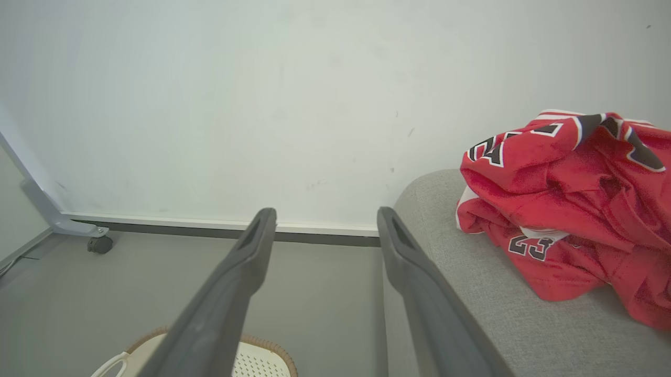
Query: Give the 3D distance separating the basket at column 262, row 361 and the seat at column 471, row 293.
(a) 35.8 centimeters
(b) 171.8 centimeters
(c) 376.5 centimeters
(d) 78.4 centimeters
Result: (a) 35.8 centimeters
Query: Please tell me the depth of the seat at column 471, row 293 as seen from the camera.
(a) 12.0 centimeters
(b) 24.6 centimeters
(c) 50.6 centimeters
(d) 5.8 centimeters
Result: (b) 24.6 centimeters
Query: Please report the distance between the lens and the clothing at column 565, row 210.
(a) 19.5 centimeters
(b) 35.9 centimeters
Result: (a) 19.5 centimeters
